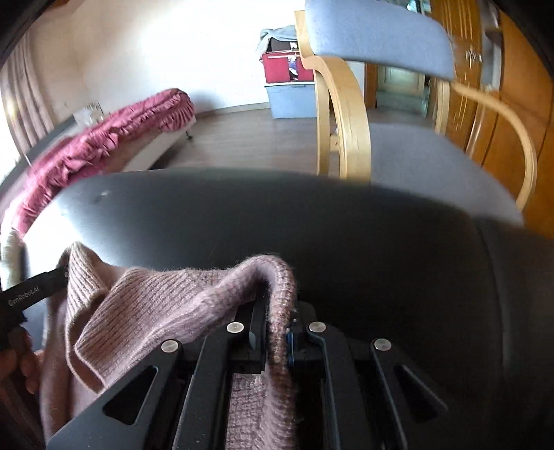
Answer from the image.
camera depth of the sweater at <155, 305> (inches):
4
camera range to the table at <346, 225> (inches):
6
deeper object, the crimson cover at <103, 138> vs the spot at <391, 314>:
crimson cover at <103, 138>
